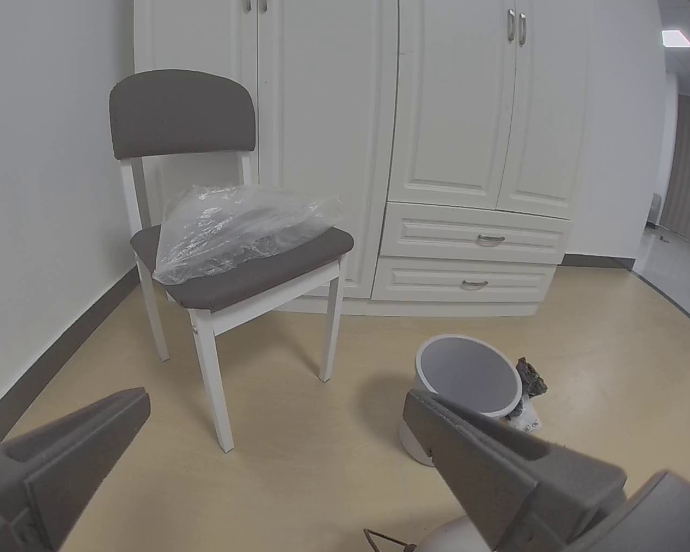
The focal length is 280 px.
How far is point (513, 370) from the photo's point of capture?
569mm

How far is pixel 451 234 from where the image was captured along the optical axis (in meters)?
0.952

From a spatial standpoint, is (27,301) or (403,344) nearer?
(27,301)

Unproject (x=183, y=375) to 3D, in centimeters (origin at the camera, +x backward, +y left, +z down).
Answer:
(-70.4, 44.9, 29.8)

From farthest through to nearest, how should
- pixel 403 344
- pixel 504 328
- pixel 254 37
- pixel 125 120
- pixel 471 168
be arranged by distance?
pixel 504 328 → pixel 403 344 → pixel 471 168 → pixel 254 37 → pixel 125 120

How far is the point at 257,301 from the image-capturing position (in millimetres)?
443

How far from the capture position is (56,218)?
0.544 meters

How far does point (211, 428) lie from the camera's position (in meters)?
0.588

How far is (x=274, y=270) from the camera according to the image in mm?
435

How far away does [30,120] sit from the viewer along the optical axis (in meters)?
0.362

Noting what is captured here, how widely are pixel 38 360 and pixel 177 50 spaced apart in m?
1.013

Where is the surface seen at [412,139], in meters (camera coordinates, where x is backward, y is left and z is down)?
(-0.796, -0.214, -0.397)

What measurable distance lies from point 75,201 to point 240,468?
928 mm

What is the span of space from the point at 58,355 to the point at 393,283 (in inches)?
45.40

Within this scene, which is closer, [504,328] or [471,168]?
[471,168]

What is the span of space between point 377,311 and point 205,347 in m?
0.773

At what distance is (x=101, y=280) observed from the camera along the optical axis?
790mm

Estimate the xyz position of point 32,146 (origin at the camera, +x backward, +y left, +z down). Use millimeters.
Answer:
(-395, 792, -337)

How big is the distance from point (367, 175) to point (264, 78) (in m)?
0.412

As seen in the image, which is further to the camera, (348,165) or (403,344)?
(403,344)

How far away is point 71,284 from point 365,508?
1036mm

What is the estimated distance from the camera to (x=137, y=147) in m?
0.456

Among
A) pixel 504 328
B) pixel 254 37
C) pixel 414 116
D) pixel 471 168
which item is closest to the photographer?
pixel 254 37
